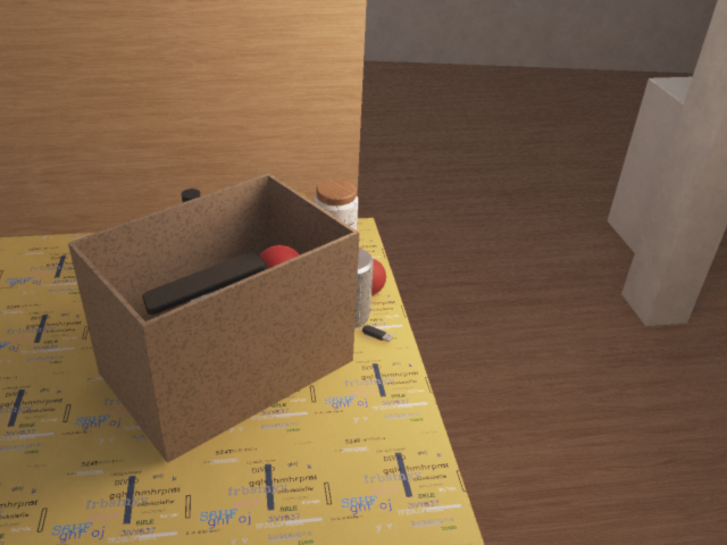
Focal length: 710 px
The estimated depth of the phone seen at x=202, y=283 from the camera is 88 centimeters.
For pixel x=128, y=397 versus pixel x=128, y=211, closer to the camera is pixel x=128, y=397.
The range from the camera to pixel x=255, y=202 is 102 centimeters.
